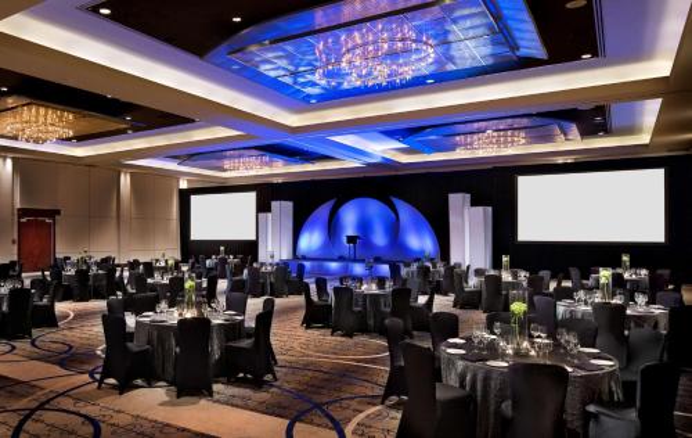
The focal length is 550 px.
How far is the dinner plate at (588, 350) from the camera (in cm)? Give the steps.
Edge pixels: (578, 349), (600, 350)
True size ≈ 17.0 cm
Apparent size = √((600 - 578)² + (350 - 349)²) = 22 px
Distance from the camera = focal length · true size / apparent size = 550 · 17.0 / 22 = 425.0 cm
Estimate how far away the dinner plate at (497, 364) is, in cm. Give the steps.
Edge pixels: (486, 362), (508, 365)
True size ≈ 16.0 cm
Apparent size = √((508 - 486)² + (365 - 362)²) = 22 px
Distance from the camera = focal length · true size / apparent size = 550 · 16.0 / 22 = 400.0 cm
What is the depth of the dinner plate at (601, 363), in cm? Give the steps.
Edge pixels: (589, 361), (615, 363)
True size ≈ 18.7 cm
Apparent size = √((615 - 589)² + (363 - 361)²) = 26 px
Distance from the camera = focal length · true size / apparent size = 550 · 18.7 / 26 = 395.6 cm
